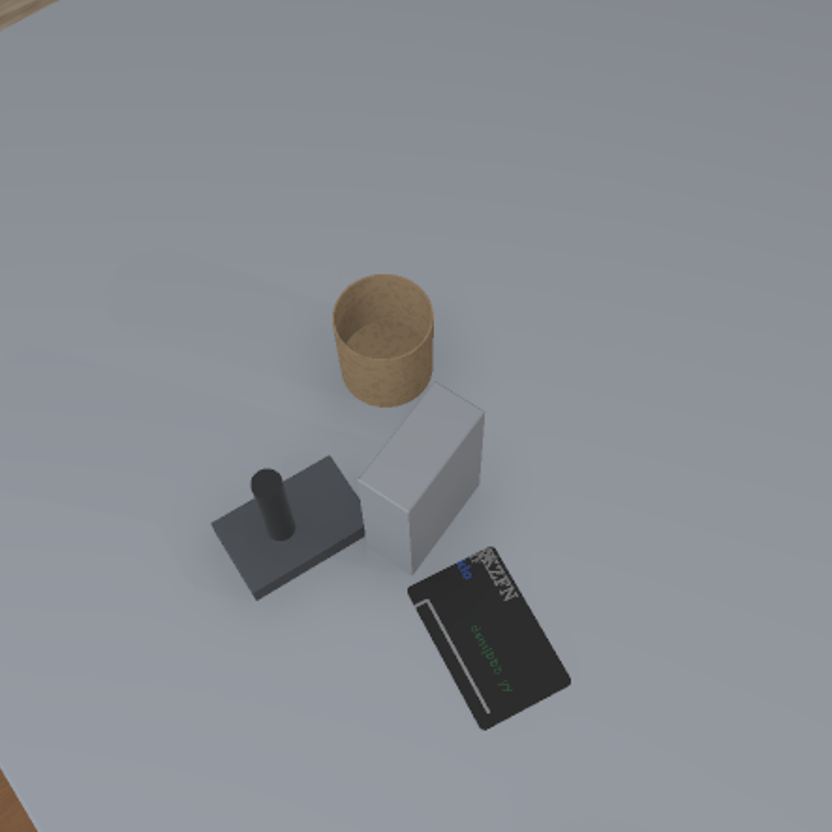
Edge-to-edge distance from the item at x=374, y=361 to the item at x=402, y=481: 38 mm
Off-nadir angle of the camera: 26°
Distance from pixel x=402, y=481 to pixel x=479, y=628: 109 mm
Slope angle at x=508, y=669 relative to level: 0°
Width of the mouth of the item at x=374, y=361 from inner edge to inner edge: 53 mm
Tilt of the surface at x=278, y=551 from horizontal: 1°
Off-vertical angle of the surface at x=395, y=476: 90°
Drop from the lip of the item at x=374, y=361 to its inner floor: 48 mm
